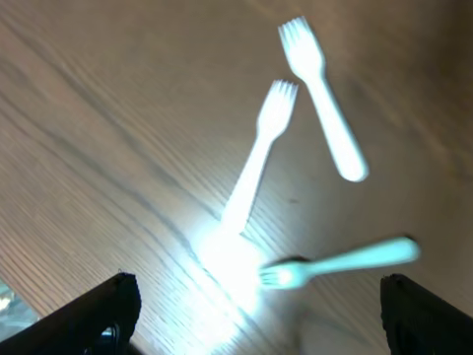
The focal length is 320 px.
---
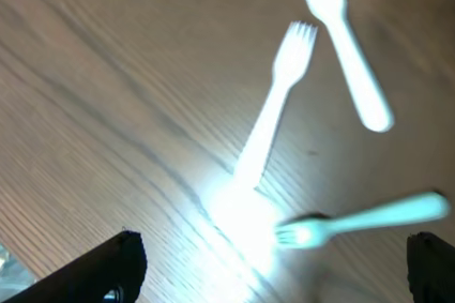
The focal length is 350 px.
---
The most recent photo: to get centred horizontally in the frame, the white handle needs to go left.
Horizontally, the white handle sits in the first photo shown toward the right.
